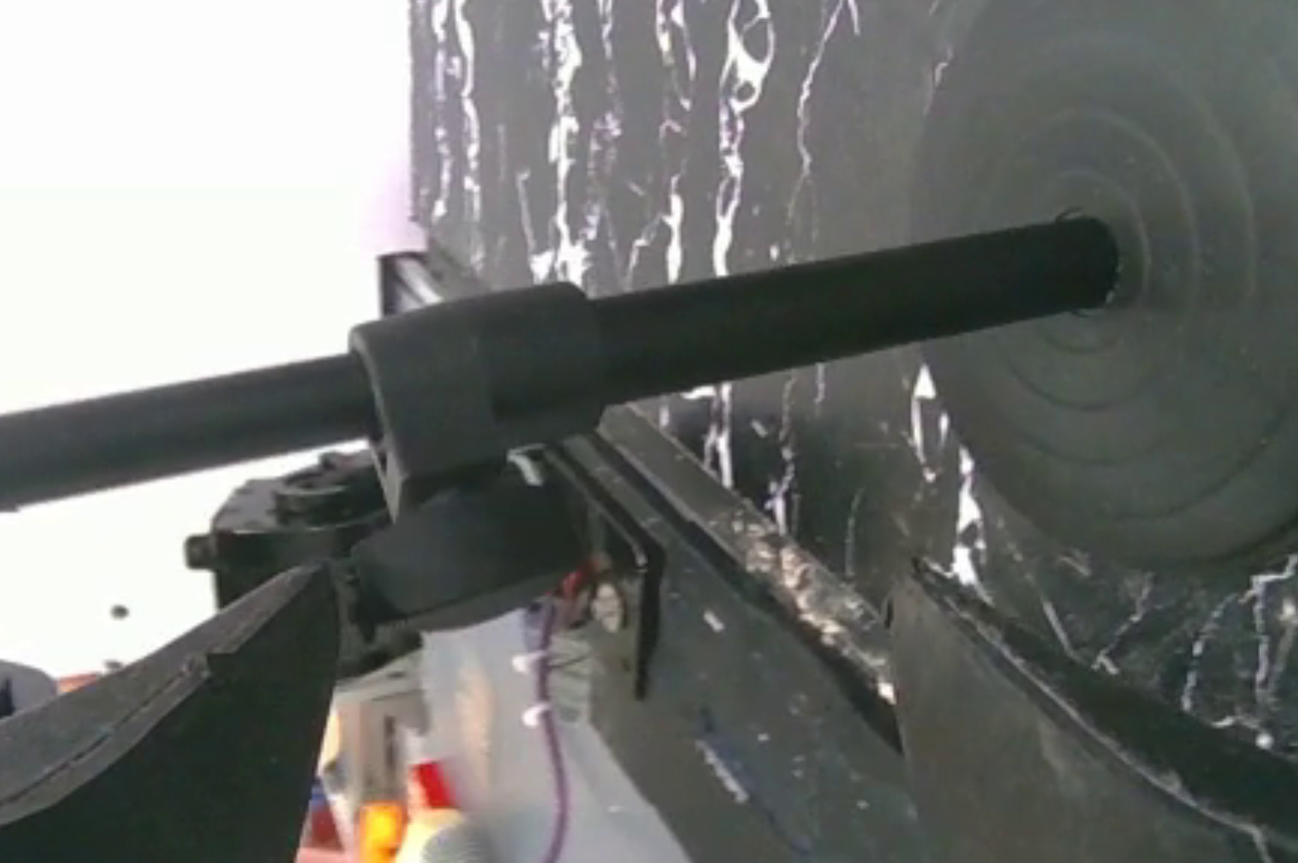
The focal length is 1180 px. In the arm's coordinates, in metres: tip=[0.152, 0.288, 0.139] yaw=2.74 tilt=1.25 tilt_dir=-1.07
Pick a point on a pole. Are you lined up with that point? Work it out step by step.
Pole: at (565, 355)
Spot straight below the gripper: (1228, 502)
Offset right in the image ≈ -0.020 m
Offset up in the image ≈ 0.027 m
Image right, in the arm's axes = (cos(yaw), sin(yaw)) = (cos(2.74), sin(2.74)) = (-0.920, 0.391)
Image up, in the arm's axes = (-sin(yaw), cos(yaw)) = (-0.391, -0.920)
Move = offset right × image right + offset up × image up = -0.020 × (-0.920, 0.391) + 0.027 × (-0.391, -0.920) = (0.008, -0.033) m
New position = tip + move = (0.152, 0.288) + (0.008, -0.033) = (0.160, 0.255) m
Distance to move = √(0.008² + (-0.033)²) = 0.034 m
Lined up (within 0.02 m)? 0.034 ≥ 0.02, so no
